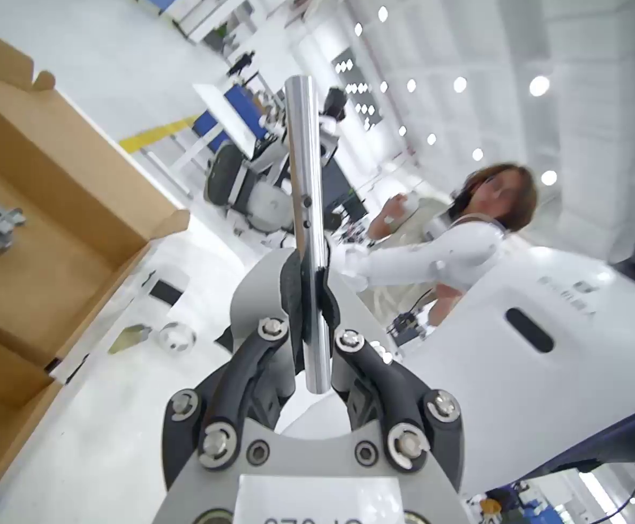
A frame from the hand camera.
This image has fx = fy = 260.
Q: does the shiny metal rod at column 301, row 190 sit closer to the lens than the spot at pixel column 34, row 209 does
Yes or no?
A: yes
Q: Determine the distance from the spot at pixel column 470, row 154 to the shiny metal rod at column 301, row 190. I need it in m. Leave out the unit.
A: 6.60
Q: Depth estimate for the spot at pixel column 470, row 154, please. I need it in m. Leave out the unit.
A: 5.43
Q: What distance separates the spot at pixel column 520, row 103 from the camera (m)? Leave out the unit.
A: 3.78
Q: Depth ordering question: the spot at pixel column 589, row 195 in front of the spot at pixel column 561, row 65 relative to the camera? Yes or no?
A: no
